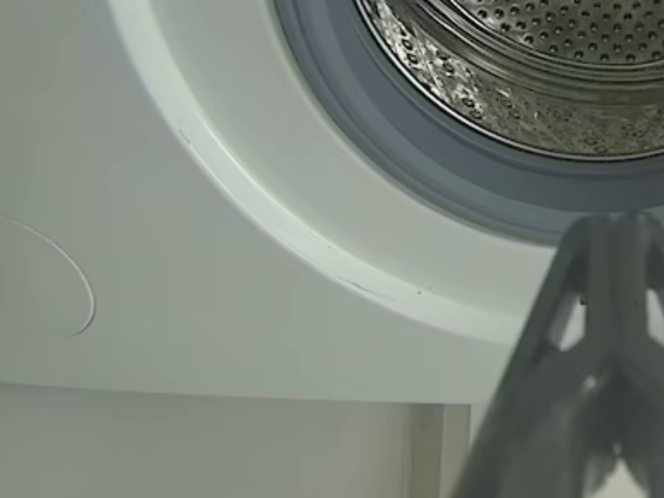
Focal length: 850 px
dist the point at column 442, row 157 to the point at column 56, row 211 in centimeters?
approximately 24.8 cm

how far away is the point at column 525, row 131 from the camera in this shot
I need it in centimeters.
approximately 52.2 cm

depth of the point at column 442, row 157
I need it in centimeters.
approximately 53.4 cm

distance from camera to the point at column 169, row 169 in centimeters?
approximately 56.7 cm

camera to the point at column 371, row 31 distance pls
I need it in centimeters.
approximately 51.1 cm

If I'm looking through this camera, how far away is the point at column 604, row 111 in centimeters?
approximately 48.9 cm

